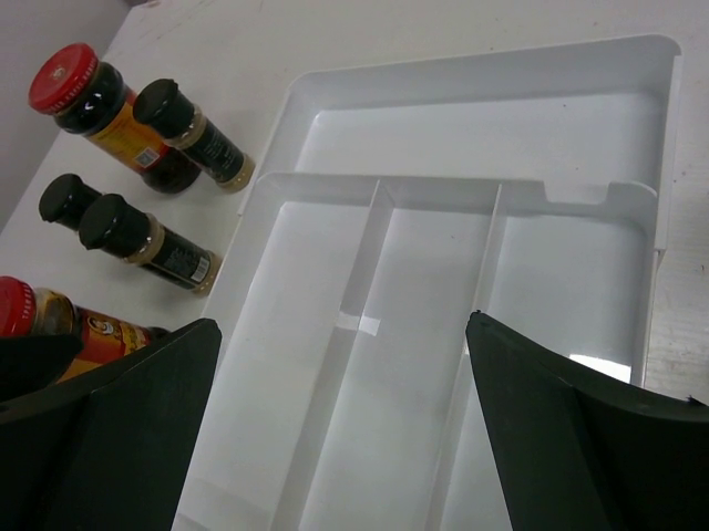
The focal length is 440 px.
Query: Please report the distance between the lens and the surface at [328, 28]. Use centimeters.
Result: 43.9
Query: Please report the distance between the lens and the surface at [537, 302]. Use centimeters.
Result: 25.1
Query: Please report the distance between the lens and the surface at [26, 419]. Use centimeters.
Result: 6.5
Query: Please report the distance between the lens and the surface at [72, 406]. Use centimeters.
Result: 7.5
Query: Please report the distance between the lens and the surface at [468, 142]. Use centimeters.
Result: 31.5
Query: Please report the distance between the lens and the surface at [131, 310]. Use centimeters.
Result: 39.7
